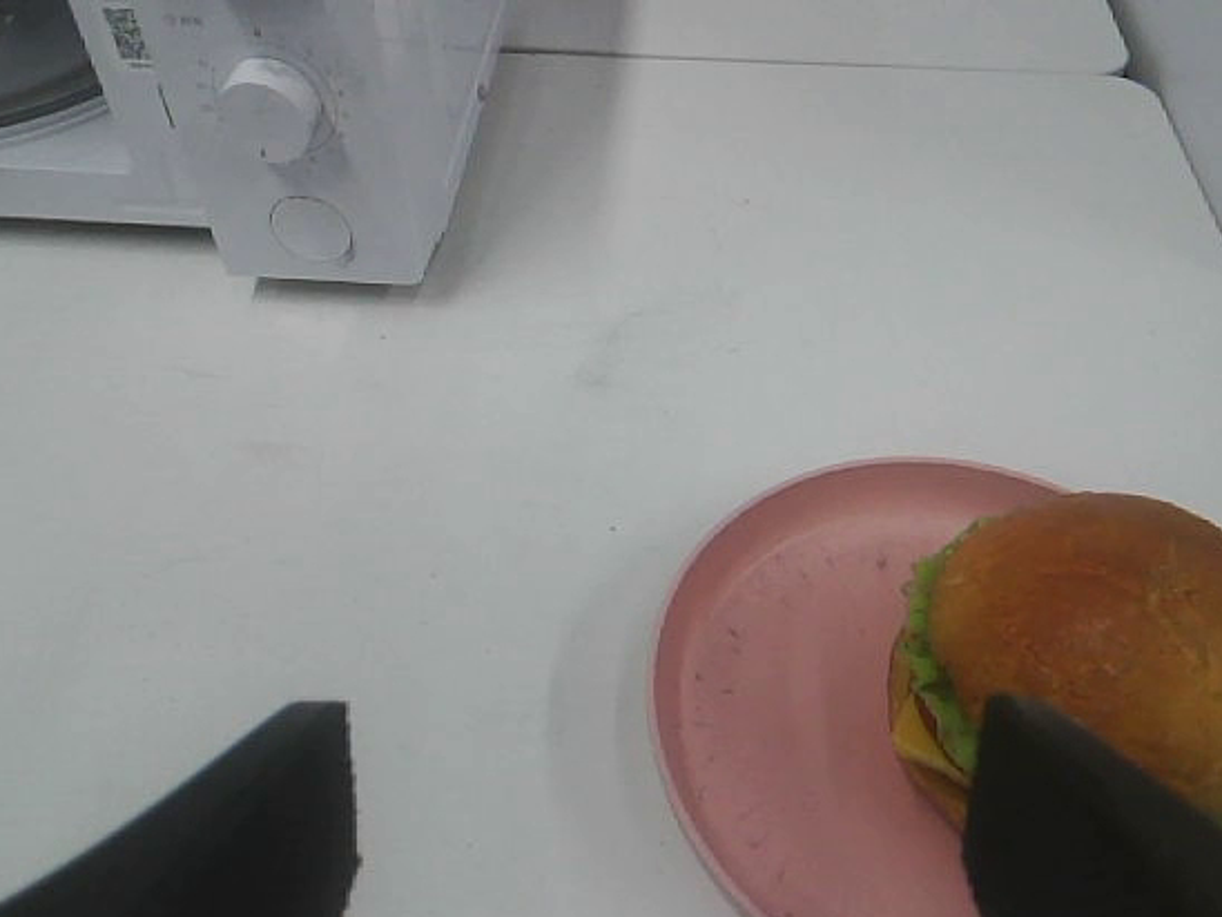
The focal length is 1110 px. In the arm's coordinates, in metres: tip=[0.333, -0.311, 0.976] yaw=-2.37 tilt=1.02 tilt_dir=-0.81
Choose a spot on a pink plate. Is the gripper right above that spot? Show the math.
Pink plate: at (783, 692)
Spot straight below the gripper: below the picture
Error right in the picture ≈ 0.056 m
Error up in the picture ≈ 0.135 m
Picture right, in the arm's axes = (cos(yaw), sin(yaw)) = (cos(-2.37), sin(-2.37)) = (-0.717, -0.697)
Picture up, in the arm's axes = (-sin(yaw), cos(yaw)) = (0.697, -0.717)
Move = error right × picture right + error up × picture up = 0.056 × (-0.717, -0.697) + 0.135 × (0.697, -0.717) = (0.054, -0.136) m
Goal = tip + move = (0.333, -0.311) + (0.054, -0.136) = (0.387, -0.447) m
Length of the move = √(0.054² + (-0.136)²) = 0.146 m
Lined up (within 0.02 m)? 0.146 ≥ 0.02, so no
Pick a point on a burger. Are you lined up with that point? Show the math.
Burger: at (1104, 648)
Spot straight below the gripper: below the picture
Error right in the picture ≈ 0.125 m
Error up in the picture ≈ 0.099 m
Picture right, in the arm's axes = (cos(yaw), sin(yaw)) = (cos(-2.37), sin(-2.37)) = (-0.717, -0.697)
Picture up, in the arm's axes = (-sin(yaw), cos(yaw)) = (0.697, -0.717)
Move = error right × picture right + error up × picture up = 0.125 × (-0.717, -0.697) + 0.099 × (0.697, -0.717) = (-0.021, -0.158) m
Goal = tip + move = (0.333, -0.311) + (-0.021, -0.158) = (0.312, -0.469) m
Length of the move = √((-0.021)² + (-0.158)²) = 0.159 m
Lined up (within 0.02 m)? 0.159 ≥ 0.02, so no
